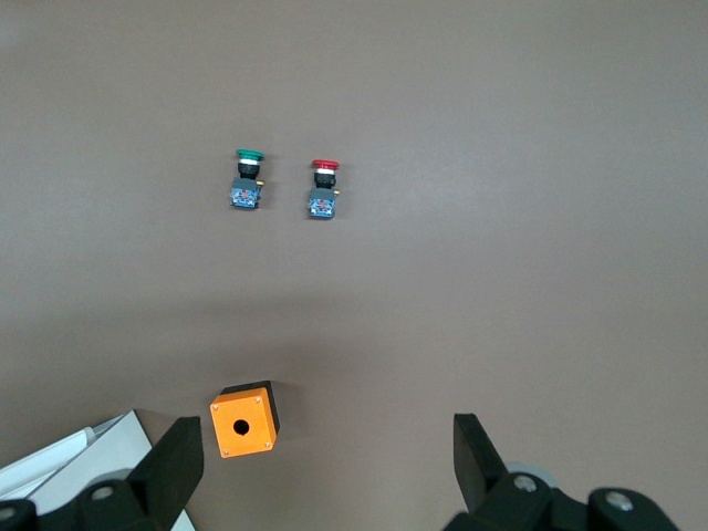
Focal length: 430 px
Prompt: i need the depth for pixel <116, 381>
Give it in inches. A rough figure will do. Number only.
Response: 25

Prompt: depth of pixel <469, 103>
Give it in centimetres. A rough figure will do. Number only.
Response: 60

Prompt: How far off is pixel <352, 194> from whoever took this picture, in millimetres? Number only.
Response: 613

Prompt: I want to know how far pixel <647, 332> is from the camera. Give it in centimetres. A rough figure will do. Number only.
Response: 63

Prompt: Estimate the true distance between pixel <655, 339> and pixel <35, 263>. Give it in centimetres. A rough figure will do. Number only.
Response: 92

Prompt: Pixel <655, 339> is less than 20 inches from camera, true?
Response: no

